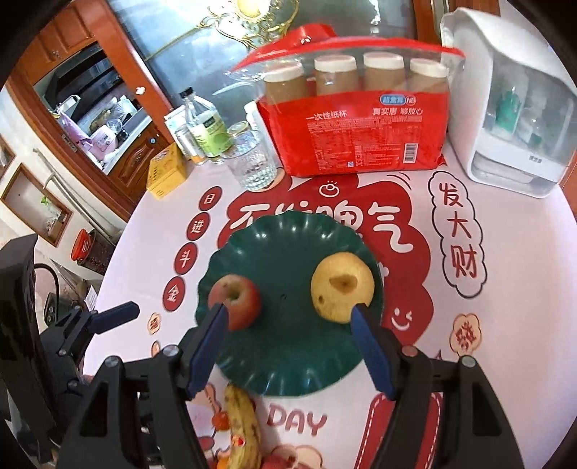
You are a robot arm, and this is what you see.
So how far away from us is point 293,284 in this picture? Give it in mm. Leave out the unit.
277
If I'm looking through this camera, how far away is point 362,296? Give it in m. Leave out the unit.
0.203
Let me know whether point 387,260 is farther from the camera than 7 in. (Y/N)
Y
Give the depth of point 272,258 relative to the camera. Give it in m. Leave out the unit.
0.301
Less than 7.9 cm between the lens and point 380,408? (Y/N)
N
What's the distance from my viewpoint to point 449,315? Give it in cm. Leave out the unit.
20.7
